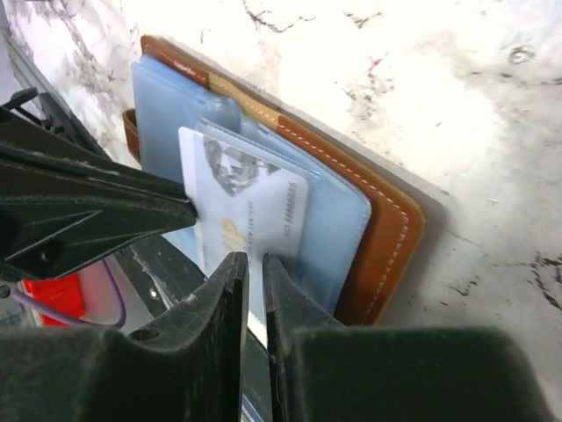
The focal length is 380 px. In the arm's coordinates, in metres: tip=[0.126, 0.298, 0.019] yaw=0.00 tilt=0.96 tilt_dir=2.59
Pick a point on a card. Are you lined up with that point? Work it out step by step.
Card: pixel (246, 207)
Spot straight below the gripper: (259, 259)
Gap right in the image ~ -0.004 m
Gap up in the image ~ 0.022 m
Image right, in the arm's axes = (cos(yaw), sin(yaw)) = (cos(0.00), sin(0.00)) = (1.000, 0.000)
Image up, in the arm's axes = (-sin(yaw), cos(yaw)) = (0.000, 1.000)
Move = gap right * image right + gap up * image up = -0.004 * (1.000, 0.000) + 0.022 * (0.000, 1.000) = (-0.004, 0.022) m
Goal = tip + move = (0.126, 0.298) + (-0.004, 0.022) = (0.122, 0.320) m
Distance to move = sqrt((-0.004)**2 + 0.022**2) = 0.022 m
Lined up (within 0.02 m)? 0.022 >= 0.02, so no
